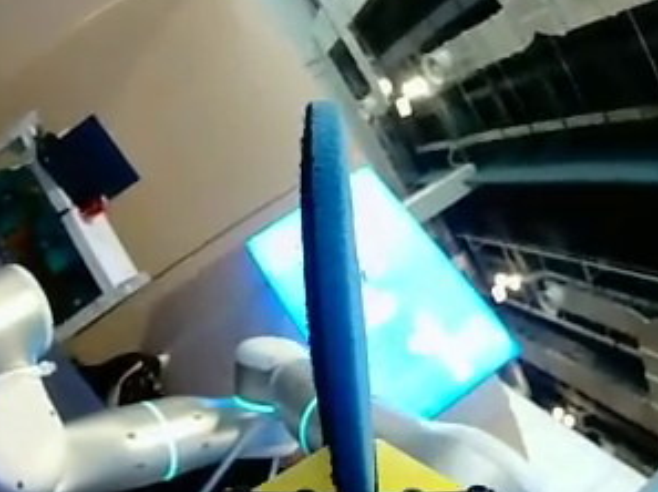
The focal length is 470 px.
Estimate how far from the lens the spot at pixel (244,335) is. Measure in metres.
2.015m

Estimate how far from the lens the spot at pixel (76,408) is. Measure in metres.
0.773m

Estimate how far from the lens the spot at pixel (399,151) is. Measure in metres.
9.078m

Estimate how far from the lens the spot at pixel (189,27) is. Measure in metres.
2.173m

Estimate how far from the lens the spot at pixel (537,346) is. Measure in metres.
8.451m

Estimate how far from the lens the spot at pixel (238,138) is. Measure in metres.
2.192m

